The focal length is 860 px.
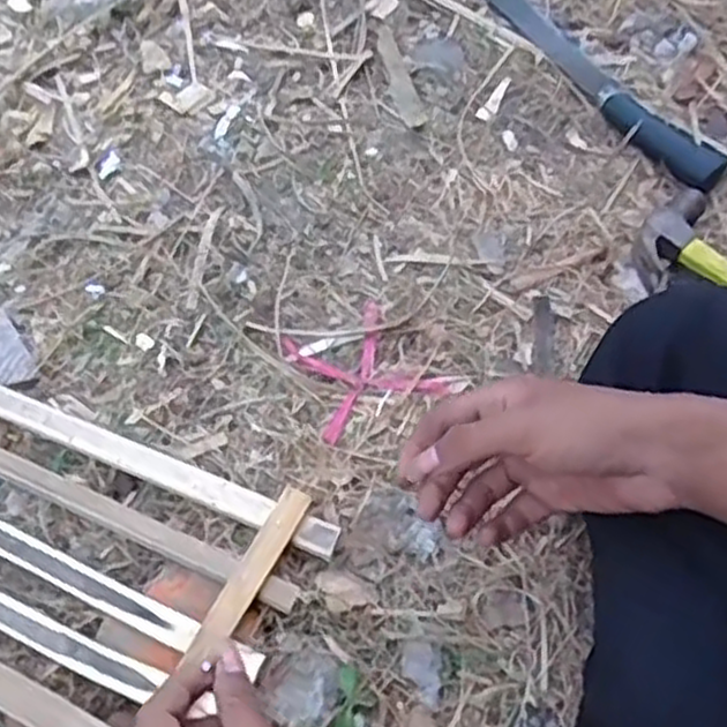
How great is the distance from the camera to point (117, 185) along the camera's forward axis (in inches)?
27.33

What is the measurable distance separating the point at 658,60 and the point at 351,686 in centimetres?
54.9

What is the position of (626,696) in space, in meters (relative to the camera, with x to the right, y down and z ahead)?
(0.133, 0.169, 0.434)

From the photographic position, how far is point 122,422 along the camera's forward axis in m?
0.58

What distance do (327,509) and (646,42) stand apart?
1.576 feet

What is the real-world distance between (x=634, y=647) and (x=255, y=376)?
0.29m

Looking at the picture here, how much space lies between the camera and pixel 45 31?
0.78 meters

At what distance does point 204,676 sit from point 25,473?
0.21 meters

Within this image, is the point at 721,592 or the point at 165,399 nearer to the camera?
the point at 721,592

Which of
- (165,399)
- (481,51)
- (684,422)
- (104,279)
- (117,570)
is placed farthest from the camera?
(481,51)

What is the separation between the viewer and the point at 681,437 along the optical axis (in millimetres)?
394

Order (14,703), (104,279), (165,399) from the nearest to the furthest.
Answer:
(14,703)
(165,399)
(104,279)

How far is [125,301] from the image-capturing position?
0.64 meters

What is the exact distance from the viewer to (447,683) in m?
0.49

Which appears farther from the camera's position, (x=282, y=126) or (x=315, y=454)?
(x=282, y=126)

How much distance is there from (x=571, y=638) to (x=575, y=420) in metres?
0.16

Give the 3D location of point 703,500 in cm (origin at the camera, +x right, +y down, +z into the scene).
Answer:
(15.9, 6.4, 40.2)

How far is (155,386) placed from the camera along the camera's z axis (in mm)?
599

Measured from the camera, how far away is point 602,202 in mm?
640

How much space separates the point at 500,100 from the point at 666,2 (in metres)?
0.19

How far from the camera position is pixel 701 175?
24.95 inches

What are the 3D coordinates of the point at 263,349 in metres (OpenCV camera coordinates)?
(-0.068, -0.010, 0.590)

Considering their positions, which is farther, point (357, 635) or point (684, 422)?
point (357, 635)
